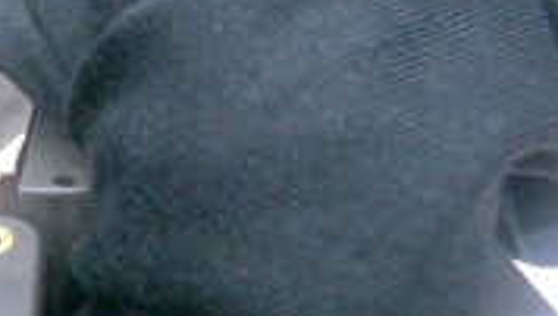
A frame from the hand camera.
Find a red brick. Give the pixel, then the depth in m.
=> no red brick visible
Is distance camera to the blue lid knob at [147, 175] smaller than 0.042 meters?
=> not in frame
How far away from the viewer does the spot at pixel [336, 183] sit? No need to be exact.
=> about 0.06 meters
Could you estimate how far the spot at pixel [352, 139] is from the camera? No need to be exact.
=> about 0.06 meters
